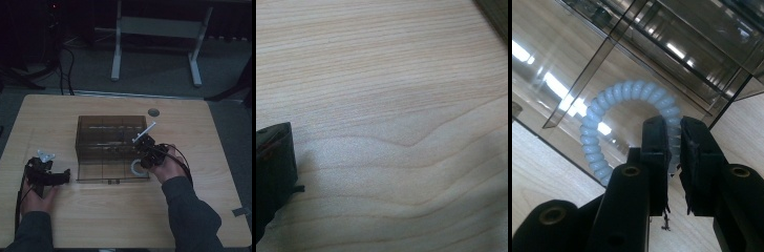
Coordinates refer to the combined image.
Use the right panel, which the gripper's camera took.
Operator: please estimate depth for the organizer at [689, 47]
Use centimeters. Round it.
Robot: 18 cm.
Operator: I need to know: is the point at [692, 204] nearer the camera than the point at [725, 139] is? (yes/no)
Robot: Yes.
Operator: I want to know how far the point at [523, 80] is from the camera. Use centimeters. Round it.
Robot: 18 cm.
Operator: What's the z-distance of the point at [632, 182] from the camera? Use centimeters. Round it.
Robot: 7 cm.
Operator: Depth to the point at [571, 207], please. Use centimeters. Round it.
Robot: 6 cm.
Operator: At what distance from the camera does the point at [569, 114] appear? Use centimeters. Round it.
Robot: 18 cm.
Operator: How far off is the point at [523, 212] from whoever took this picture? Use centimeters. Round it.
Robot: 18 cm.
